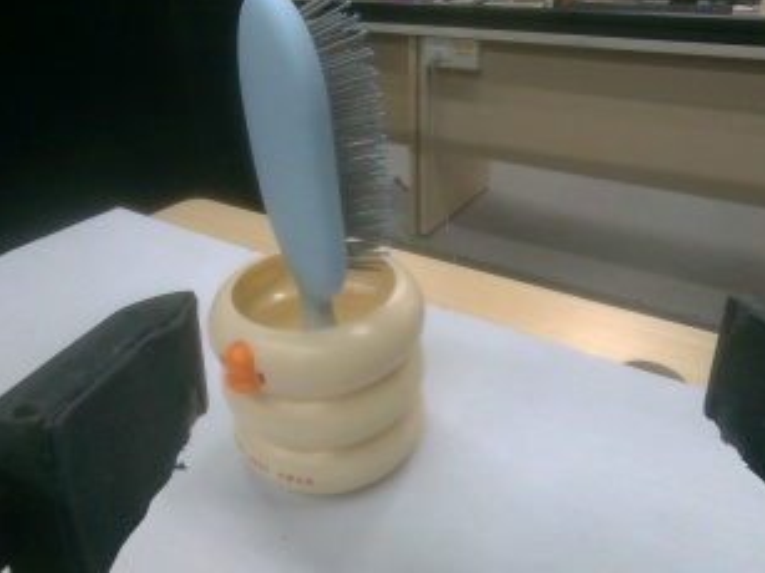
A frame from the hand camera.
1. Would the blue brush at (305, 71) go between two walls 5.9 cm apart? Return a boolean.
true
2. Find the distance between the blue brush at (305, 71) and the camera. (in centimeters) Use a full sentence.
The z-distance from the camera to the blue brush at (305, 71) is 15.8 cm.
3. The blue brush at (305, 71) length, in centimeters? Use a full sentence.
A ruler laid along the blue brush at (305, 71) would read about 9.7 cm.
